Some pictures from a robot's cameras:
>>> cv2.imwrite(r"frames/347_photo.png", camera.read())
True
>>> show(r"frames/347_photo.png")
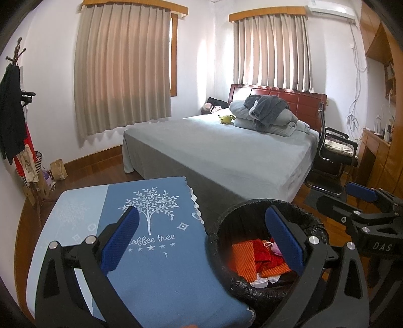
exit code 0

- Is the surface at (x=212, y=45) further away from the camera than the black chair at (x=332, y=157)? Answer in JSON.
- {"estimate": true}
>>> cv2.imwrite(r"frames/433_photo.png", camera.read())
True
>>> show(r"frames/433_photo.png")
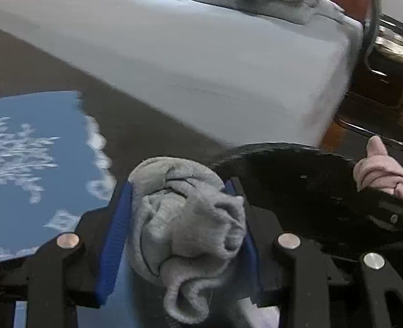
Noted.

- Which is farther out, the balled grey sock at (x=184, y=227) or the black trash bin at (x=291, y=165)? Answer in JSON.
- {"estimate": "black trash bin"}
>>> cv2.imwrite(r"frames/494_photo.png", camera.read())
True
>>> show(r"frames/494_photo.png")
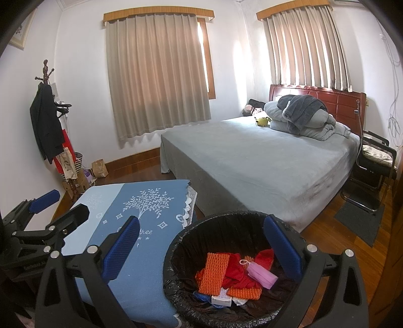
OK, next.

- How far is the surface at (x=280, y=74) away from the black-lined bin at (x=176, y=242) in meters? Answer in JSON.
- {"estimate_m": 2.92}
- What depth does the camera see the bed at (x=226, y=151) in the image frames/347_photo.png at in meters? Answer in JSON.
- {"estimate_m": 1.02}
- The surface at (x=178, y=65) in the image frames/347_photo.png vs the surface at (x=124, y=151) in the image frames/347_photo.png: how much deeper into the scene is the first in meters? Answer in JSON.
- {"estimate_m": 0.66}
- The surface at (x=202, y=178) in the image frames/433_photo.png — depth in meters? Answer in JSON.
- {"estimate_m": 0.12}
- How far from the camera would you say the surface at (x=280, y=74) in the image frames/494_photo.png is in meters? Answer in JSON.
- {"estimate_m": 2.07}
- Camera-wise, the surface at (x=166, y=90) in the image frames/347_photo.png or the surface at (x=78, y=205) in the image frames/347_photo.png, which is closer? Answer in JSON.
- {"estimate": "surface at (x=78, y=205) in the image frames/347_photo.png"}
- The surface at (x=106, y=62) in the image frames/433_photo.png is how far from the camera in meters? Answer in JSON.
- {"estimate_m": 0.68}
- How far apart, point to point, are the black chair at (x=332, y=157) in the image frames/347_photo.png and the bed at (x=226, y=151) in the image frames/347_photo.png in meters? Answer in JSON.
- {"estimate_m": 1.18}
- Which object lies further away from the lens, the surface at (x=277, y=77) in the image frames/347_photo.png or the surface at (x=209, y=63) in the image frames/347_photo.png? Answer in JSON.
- {"estimate": "surface at (x=209, y=63) in the image frames/347_photo.png"}
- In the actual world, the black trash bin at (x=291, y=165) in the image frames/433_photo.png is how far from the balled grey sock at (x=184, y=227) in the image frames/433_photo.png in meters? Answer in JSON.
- {"estimate_m": 0.30}
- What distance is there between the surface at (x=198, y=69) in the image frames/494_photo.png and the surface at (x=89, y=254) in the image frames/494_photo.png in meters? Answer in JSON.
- {"estimate_m": 2.69}
